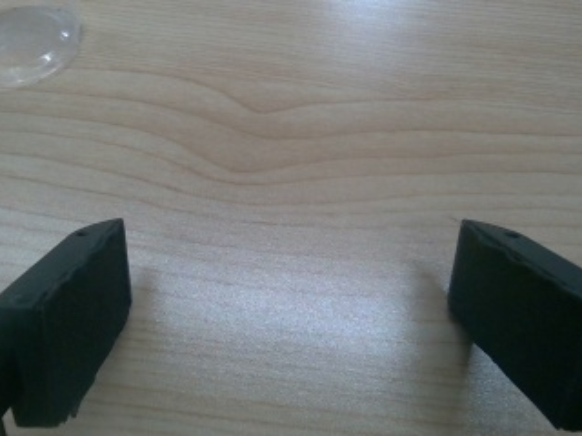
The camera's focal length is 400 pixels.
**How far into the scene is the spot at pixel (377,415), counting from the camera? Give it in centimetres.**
9.1

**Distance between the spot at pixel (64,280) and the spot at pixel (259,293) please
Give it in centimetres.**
5.0

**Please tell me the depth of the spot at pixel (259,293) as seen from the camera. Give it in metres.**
0.102

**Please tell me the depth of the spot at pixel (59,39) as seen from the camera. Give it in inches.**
5.5

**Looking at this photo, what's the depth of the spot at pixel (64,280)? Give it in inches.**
2.5

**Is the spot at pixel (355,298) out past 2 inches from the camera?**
yes

